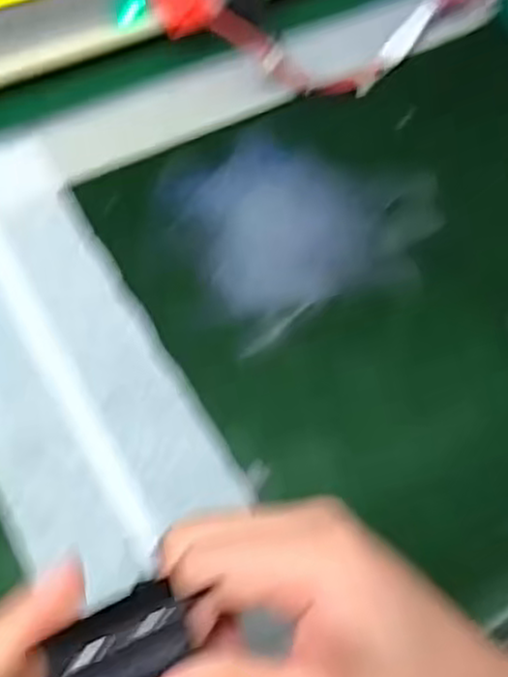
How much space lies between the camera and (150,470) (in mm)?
329

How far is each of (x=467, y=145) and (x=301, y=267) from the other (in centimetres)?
12.8

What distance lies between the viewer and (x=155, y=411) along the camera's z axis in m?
0.344

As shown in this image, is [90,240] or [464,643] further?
[90,240]

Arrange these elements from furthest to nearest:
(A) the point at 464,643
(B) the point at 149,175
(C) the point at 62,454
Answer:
(B) the point at 149,175, (C) the point at 62,454, (A) the point at 464,643

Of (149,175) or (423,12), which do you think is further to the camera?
(423,12)

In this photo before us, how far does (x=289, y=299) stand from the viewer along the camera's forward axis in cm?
37.9

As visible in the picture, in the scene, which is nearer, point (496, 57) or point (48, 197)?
point (48, 197)

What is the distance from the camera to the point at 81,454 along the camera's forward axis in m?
0.331

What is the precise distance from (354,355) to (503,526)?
3.98 inches

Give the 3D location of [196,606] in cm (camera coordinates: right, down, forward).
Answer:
(-1.5, 7.0, 19.9)

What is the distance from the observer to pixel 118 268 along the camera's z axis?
1.246 ft

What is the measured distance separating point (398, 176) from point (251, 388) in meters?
0.156

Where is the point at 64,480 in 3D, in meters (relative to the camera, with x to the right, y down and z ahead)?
(-0.080, 0.060, 0.324)

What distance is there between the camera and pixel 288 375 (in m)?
0.356

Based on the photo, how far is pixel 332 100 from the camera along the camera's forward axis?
453 mm

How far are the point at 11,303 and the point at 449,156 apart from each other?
24.8 centimetres

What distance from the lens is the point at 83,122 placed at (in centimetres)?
42.5

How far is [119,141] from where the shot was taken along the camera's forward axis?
41.8cm

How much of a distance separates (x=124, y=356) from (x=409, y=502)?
0.144 m

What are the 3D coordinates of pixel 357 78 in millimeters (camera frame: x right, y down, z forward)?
(61, -154, 456)

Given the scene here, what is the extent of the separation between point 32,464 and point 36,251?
0.373 feet

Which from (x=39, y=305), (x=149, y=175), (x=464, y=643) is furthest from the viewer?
(x=149, y=175)
